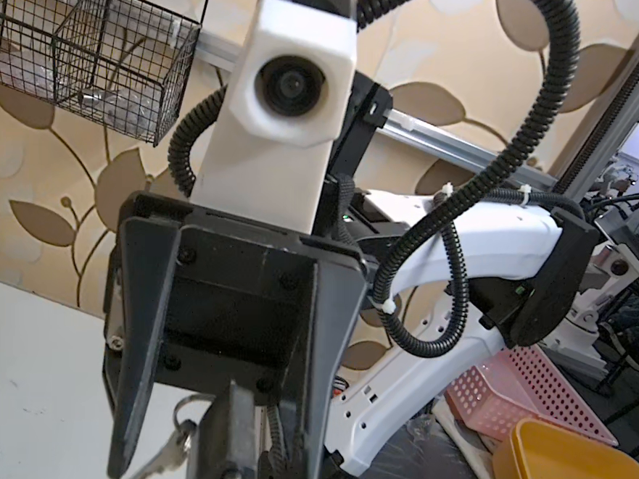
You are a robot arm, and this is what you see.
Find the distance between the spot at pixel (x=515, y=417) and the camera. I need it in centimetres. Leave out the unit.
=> 83.4
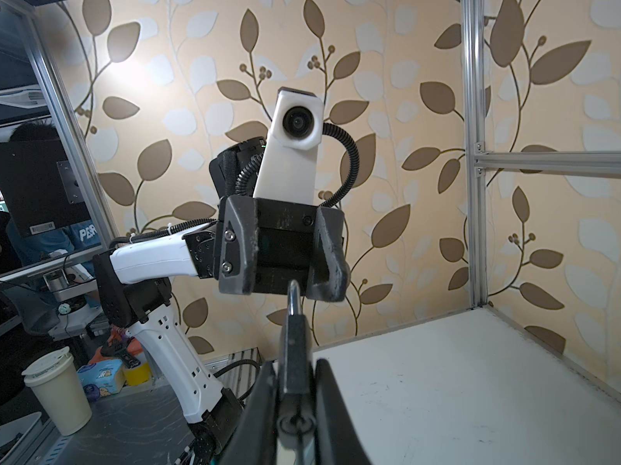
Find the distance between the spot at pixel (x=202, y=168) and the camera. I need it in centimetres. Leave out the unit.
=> 67.4
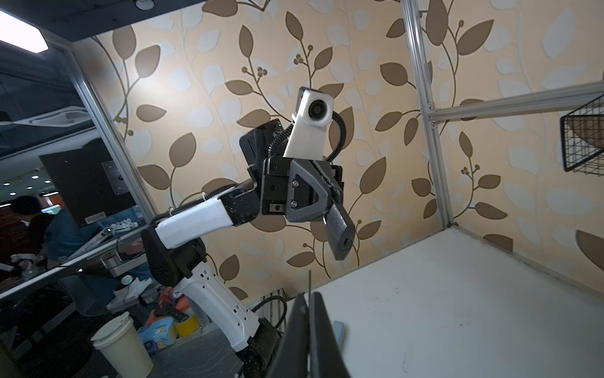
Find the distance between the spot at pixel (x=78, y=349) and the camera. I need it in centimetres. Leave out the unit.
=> 112.2
